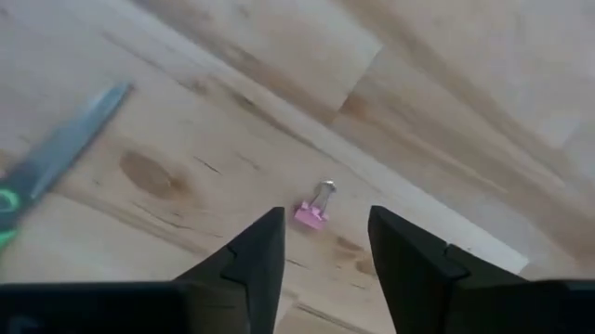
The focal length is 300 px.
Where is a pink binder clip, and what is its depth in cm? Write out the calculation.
Position in the image: (310, 214)
Edges: (306, 224), (332, 181)
Size in pixels = √((332 - 306)² + (224 - 181)²) = 50 px
True size ≈ 2.7 cm
Depth = focal length · true size / size in pixels = 300 · 2.7 / 50 = 16.2 cm
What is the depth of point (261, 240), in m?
0.076
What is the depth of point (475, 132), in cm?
14.6
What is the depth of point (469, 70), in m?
0.136
